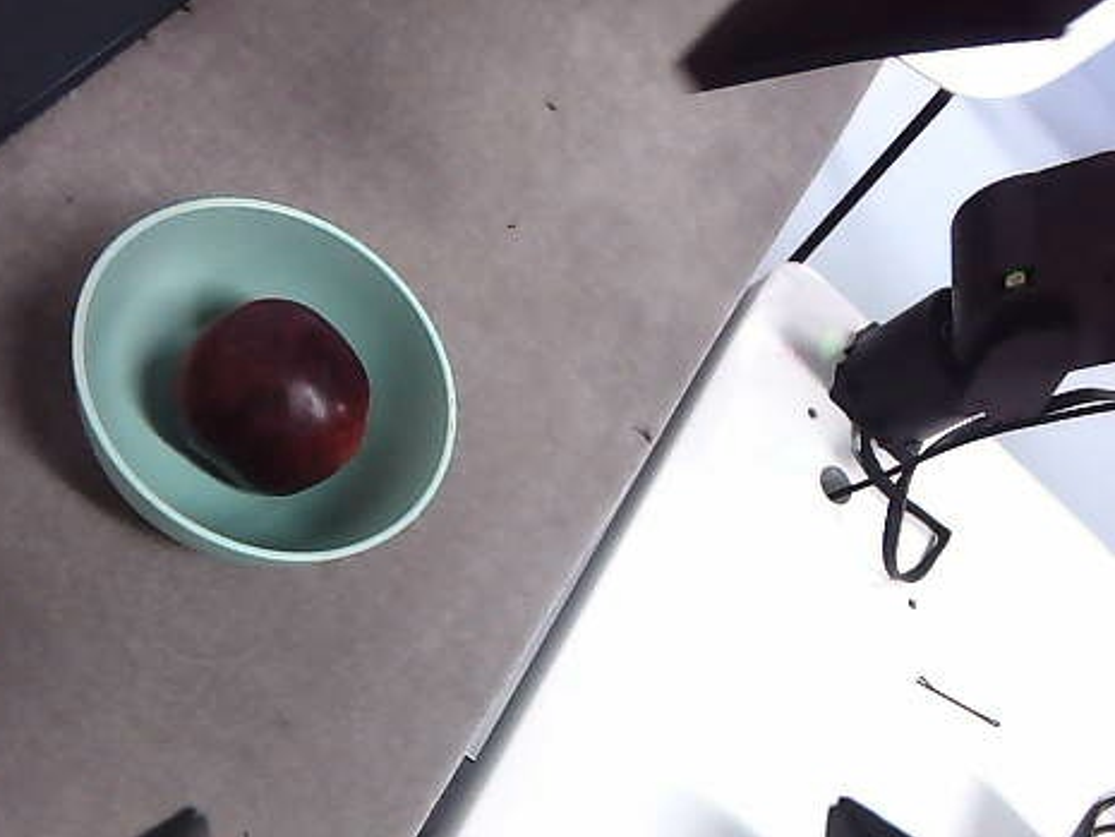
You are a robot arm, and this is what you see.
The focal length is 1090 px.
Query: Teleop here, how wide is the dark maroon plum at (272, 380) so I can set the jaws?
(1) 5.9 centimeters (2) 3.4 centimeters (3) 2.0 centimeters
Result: (1) 5.9 centimeters
